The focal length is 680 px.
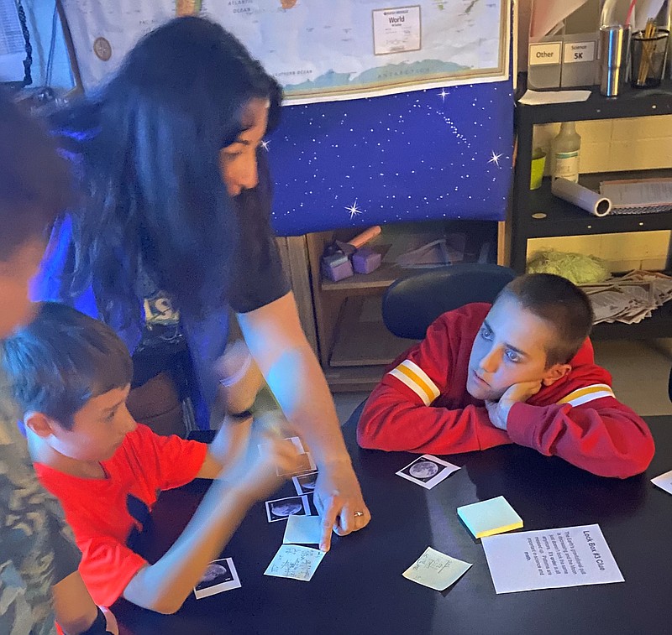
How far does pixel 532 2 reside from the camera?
227 cm

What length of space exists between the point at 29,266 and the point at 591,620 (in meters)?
0.87

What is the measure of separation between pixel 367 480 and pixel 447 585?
0.27 meters

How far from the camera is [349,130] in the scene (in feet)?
6.47

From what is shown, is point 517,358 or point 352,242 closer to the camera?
point 517,358

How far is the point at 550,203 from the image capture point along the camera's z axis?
2424 millimetres

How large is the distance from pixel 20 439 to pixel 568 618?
79cm

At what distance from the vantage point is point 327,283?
2.46m

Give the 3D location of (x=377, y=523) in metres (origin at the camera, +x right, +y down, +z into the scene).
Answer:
(0.07, 0.35, 1.15)

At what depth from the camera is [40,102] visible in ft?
1.90

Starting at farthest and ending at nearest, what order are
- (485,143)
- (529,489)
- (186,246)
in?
(485,143) → (529,489) → (186,246)

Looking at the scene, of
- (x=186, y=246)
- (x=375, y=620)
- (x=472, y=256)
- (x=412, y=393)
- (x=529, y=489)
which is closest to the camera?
(x=186, y=246)

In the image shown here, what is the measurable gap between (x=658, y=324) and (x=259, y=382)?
6.59 feet

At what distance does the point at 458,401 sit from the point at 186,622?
2.44ft

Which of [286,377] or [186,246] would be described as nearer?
[186,246]

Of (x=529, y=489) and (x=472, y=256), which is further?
(x=472, y=256)

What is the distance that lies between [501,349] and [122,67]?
89cm

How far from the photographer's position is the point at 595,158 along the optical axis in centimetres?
263

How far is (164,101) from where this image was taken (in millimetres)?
773

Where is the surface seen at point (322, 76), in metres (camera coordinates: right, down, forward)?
(-0.03, -0.62, 1.76)

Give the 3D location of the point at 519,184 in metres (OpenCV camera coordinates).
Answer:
(0.61, -0.44, 2.28)

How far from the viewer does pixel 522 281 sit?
138 cm

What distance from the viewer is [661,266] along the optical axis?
2.83 m
